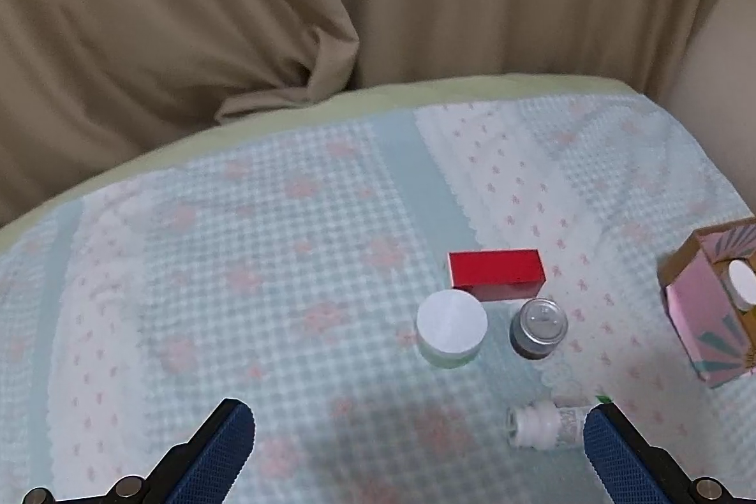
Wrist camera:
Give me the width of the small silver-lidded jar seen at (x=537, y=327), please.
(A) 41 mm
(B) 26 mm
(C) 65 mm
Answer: C
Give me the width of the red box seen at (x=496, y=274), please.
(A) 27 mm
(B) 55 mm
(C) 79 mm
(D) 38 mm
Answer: B
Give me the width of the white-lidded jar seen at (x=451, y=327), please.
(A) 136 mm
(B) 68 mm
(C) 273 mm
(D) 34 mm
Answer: B
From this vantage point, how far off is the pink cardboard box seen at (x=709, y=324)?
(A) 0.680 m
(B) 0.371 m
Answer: B
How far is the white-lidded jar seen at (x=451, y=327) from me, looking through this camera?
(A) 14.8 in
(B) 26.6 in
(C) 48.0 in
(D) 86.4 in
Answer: A
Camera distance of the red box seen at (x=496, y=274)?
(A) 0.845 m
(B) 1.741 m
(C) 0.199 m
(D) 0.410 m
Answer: D
